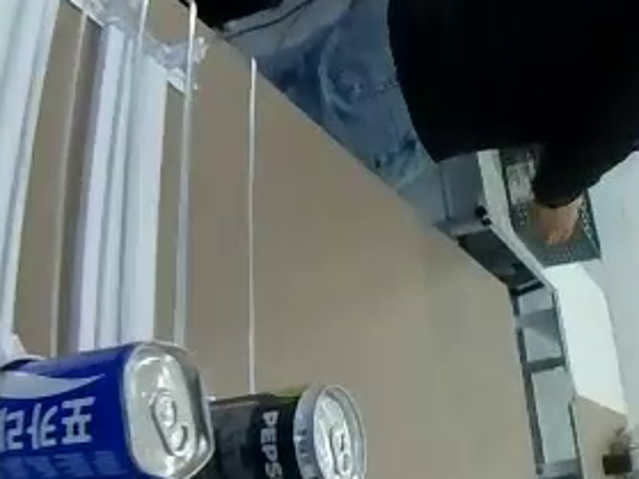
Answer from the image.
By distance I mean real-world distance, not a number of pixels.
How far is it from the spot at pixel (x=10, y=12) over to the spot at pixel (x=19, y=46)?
2.2cm

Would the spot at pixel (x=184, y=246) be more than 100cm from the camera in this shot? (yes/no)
no

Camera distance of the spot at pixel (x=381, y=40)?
128.5cm

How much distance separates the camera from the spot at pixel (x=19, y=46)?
46.0cm

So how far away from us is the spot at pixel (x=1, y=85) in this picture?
44.2cm

